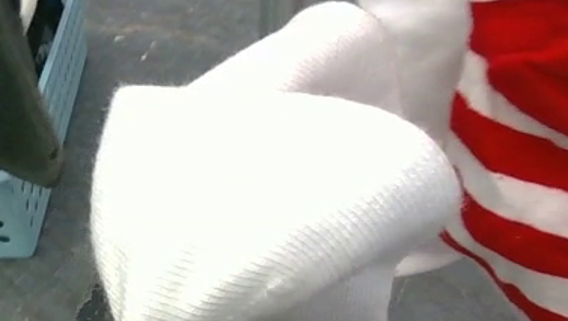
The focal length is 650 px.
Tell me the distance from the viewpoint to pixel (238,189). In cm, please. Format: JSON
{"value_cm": 9.1}
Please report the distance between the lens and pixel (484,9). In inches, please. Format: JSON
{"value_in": 8.7}
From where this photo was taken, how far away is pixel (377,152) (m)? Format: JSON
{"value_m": 0.089}
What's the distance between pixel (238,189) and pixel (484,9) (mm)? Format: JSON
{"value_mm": 153}
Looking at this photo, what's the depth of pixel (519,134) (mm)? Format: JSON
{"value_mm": 223}
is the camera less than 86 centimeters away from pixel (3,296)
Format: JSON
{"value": true}
